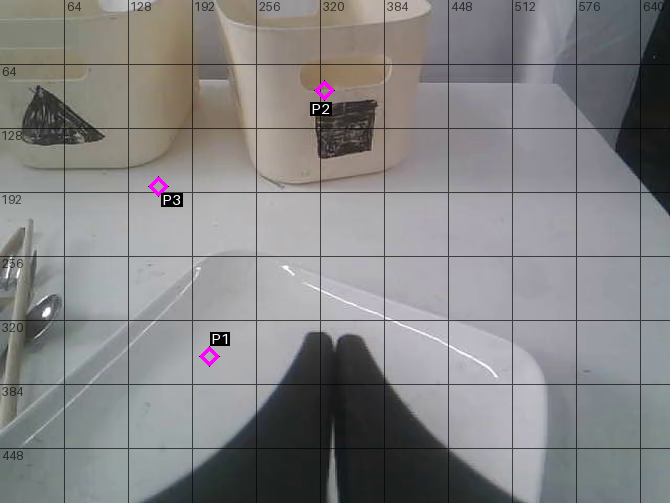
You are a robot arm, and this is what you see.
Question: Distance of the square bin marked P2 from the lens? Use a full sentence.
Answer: The square bin marked P2 has a depth from the camera of 440 mm.

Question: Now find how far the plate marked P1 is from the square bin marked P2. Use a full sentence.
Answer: Going straight from the square bin marked P2 to the plate marked P1 covers 237 mm.

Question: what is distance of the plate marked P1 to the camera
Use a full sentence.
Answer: In this image, the depth of the plate marked P1 is roughly 338 mm.

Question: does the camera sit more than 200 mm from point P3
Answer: yep

